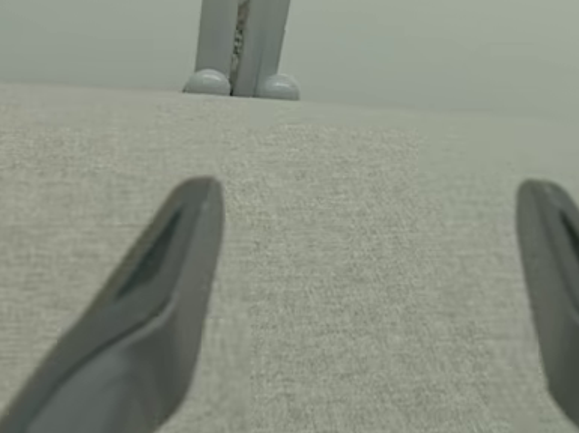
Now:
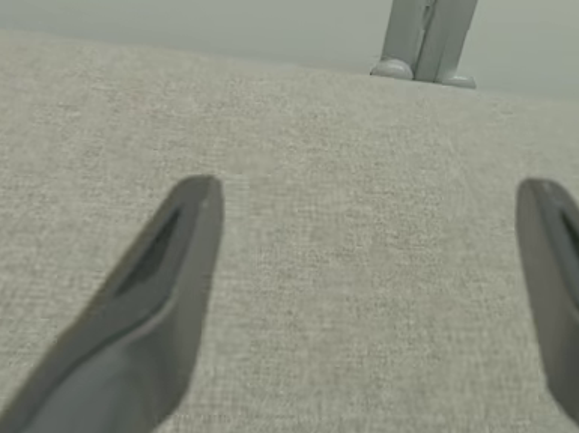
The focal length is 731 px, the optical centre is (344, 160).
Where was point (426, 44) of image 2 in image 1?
[242, 51]
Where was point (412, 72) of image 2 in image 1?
[230, 83]
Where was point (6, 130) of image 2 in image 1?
out of view
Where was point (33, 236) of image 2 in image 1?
out of view
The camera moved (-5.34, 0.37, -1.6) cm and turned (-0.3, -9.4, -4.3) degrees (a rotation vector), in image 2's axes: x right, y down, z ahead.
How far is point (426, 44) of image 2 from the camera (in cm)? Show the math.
In image 1: (242, 51)
Lens distortion: small
Corrected for the turn = (242, 51) rotated by (0.3, 9.4, 4.3) degrees = (371, 45)
Parallax in x = 371 - 426 = -55 px
Pixels from centre = 371 - 344 = 27 px
Depth = (focal length × move right - pixels from centre × move ahead) / parallax = (731 × (-5.34) - 27 × (-1.6)) / (-55) = (-3903.54 - (-43.2)) / (-55) = -3860.34 / (-55) = 70.2 cm
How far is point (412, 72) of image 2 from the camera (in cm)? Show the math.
In image 1: (230, 83)
Lens distortion: small
Corrected for the turn = (230, 83) rotated by (0.3, 9.4, 4.3) degrees = (357, 76)
Parallax in x = 357 - 412 = -55 px
Pixels from centre = 357 - 344 = 13 px
Depth = (focal length × move right - pixels from centre × move ahead) / parallax = (731 × (-5.34) - 13 × (-1.6)) / (-55) = (-3903.54 - (-20.8)) / (-55) = -3882.74 / (-55) = 70.6 cm
